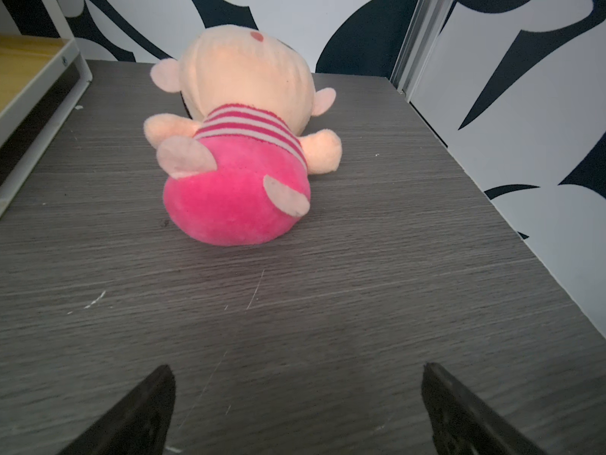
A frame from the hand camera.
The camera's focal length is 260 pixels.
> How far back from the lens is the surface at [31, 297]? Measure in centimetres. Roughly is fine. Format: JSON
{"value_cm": 15}
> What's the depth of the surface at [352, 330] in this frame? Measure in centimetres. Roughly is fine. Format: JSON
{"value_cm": 16}
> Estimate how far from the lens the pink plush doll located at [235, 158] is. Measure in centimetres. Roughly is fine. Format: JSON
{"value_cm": 14}
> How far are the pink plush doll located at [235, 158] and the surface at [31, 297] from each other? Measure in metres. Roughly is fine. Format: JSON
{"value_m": 0.14}
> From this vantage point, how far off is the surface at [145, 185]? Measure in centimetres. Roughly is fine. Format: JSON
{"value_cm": 21}
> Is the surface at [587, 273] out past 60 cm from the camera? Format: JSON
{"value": false}
